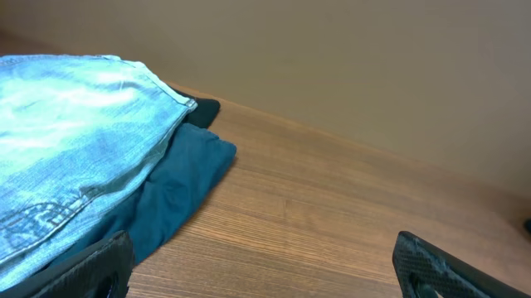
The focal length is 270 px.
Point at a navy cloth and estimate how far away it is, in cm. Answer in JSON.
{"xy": [153, 212], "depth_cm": 28.6}
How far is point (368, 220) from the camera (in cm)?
41.2
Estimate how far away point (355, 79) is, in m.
0.572
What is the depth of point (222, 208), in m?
0.337
